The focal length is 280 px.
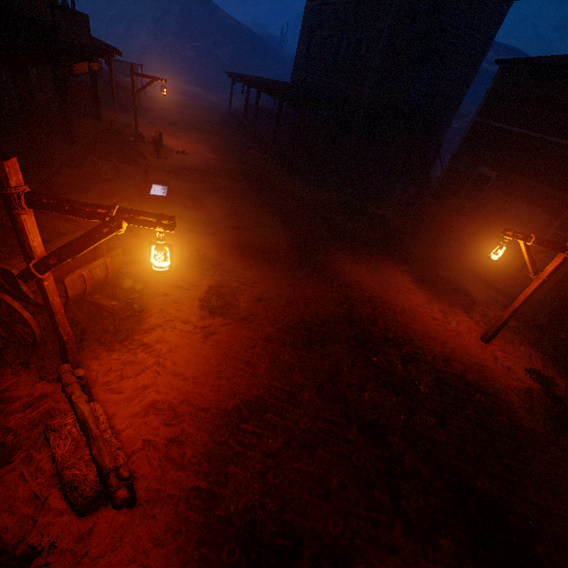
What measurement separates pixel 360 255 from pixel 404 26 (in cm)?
1355

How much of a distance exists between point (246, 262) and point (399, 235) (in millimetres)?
8156

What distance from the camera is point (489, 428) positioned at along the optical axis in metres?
5.68

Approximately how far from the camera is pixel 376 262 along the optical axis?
1043cm

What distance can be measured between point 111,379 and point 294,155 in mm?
15776

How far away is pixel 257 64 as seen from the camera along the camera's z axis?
166ft

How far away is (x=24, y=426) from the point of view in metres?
3.93

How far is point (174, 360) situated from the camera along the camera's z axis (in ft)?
17.2

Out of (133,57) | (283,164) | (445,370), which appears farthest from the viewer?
(133,57)

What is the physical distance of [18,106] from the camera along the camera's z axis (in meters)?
9.63

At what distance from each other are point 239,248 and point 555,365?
31.5ft

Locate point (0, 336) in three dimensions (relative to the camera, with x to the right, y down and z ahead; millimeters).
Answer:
(-4832, 900, 4840)

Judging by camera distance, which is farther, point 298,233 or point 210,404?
point 298,233

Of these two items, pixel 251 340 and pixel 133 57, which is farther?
pixel 133 57

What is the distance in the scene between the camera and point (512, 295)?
1047 centimetres

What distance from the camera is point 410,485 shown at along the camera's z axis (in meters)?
4.46

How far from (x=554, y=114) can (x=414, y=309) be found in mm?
9736

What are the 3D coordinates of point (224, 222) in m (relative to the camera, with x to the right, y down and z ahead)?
(-2.12, -2.21, 10.19)

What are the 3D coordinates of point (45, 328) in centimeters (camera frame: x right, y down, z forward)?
(-431, 81, 514)

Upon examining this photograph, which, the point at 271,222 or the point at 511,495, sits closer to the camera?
the point at 511,495

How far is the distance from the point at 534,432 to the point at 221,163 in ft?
53.4

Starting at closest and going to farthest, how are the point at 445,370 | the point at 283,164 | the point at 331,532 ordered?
the point at 331,532, the point at 445,370, the point at 283,164

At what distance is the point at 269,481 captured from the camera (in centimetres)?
406
